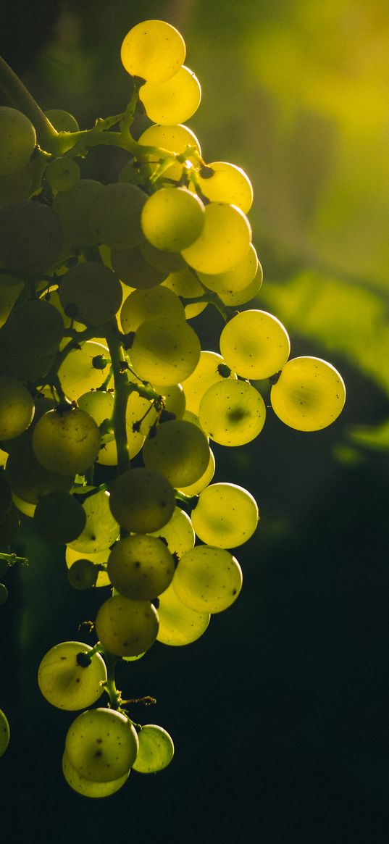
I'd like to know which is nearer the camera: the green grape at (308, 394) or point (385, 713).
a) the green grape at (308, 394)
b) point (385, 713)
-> a)
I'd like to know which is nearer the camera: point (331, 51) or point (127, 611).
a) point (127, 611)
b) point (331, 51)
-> a)
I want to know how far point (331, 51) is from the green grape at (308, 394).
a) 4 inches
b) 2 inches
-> a)
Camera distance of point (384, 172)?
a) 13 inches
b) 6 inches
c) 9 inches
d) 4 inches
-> c)
